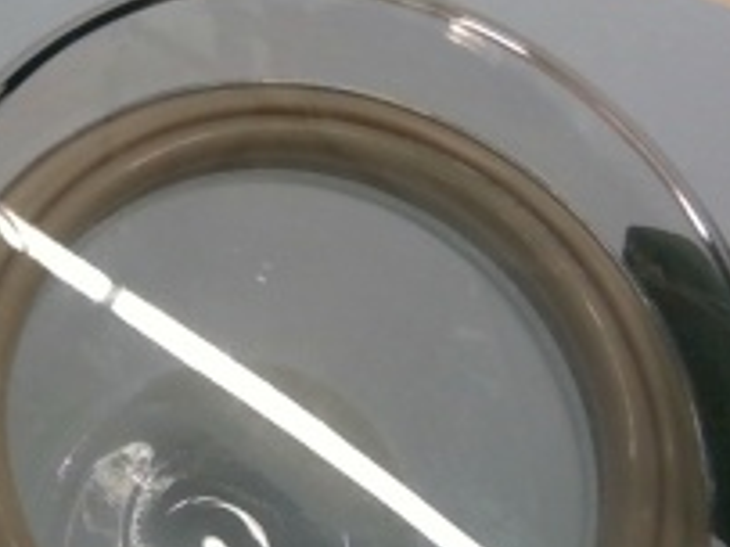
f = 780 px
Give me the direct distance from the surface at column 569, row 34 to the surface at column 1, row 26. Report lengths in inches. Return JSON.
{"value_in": 8.3}
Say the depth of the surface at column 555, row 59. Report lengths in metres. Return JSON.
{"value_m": 0.289}
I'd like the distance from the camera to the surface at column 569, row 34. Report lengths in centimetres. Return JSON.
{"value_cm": 30.6}
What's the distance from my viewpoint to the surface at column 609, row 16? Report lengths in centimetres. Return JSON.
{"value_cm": 31.7}
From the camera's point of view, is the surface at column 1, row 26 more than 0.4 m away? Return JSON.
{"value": false}
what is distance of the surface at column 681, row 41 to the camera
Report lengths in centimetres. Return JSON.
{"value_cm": 31.6}
